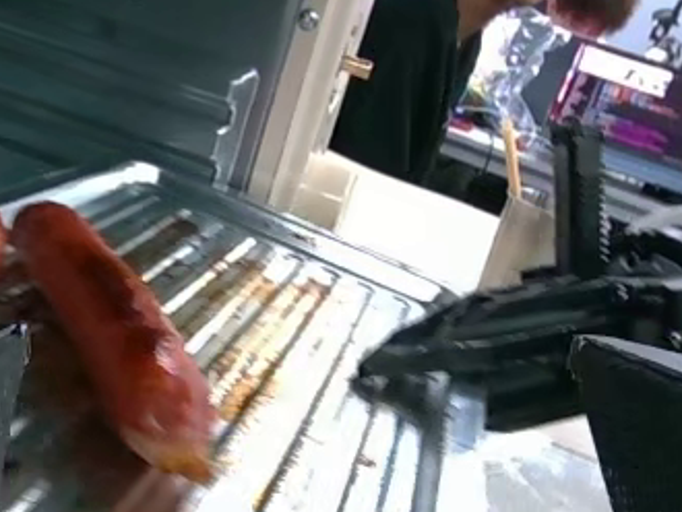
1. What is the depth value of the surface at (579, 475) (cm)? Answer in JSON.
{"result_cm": 39.6}
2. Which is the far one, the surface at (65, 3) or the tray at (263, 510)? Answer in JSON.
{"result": "surface at (65, 3)"}
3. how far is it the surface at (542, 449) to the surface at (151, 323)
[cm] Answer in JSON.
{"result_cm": 26.7}
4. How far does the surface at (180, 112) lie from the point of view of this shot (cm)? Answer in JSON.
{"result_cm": 39.1}
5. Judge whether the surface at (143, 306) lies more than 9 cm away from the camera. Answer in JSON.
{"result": true}
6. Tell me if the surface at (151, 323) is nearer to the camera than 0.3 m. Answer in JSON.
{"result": true}
